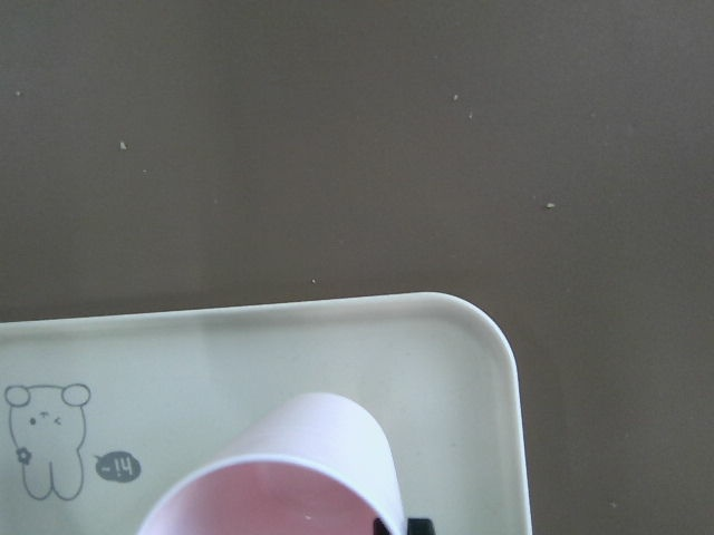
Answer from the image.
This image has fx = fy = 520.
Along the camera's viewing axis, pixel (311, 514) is 8.7 inches out.
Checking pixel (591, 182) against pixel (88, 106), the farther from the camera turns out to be pixel (88, 106).
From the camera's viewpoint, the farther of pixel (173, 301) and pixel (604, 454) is pixel (173, 301).
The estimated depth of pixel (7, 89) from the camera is 11.5 inches.
